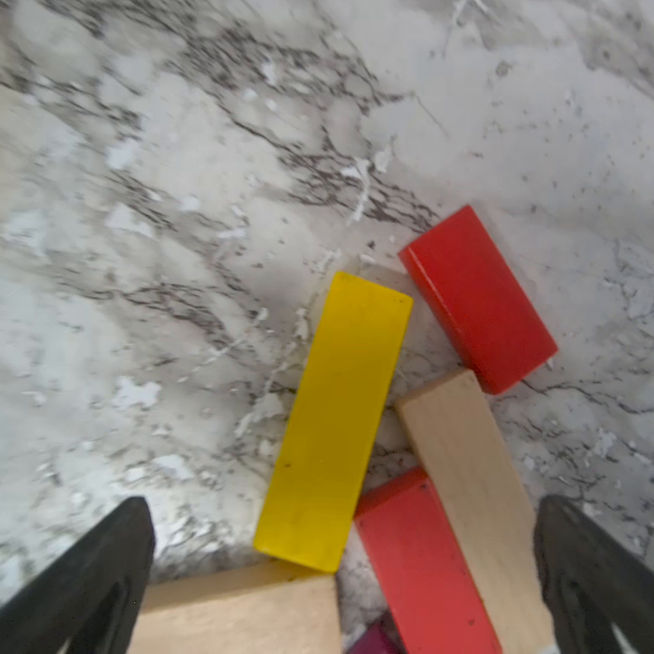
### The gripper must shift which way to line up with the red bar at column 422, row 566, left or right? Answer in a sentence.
In this image, the red bar at column 422, row 566 sits on the gripper's right.

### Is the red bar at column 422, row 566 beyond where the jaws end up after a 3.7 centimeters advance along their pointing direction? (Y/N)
N

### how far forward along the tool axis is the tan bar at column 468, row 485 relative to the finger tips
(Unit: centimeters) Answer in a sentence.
The forward offset of the tan bar at column 468, row 485 from the gripper's fingertips along the gripper's pointing direction is 3.4 centimeters.

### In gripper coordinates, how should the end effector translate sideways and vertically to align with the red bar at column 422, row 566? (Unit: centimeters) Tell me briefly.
The gripper should go 2.9 centimeters right and 4.8 centimeters down.

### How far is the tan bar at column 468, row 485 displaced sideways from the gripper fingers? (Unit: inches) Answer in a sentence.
The lateral move that lines the hand up with the tan bar at column 468, row 485 is 1.8 inches right.

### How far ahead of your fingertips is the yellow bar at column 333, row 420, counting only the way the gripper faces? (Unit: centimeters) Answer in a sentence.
The gripper's remaining advance to be level with the yellow bar at column 333, row 420 is 4.2 centimeters.

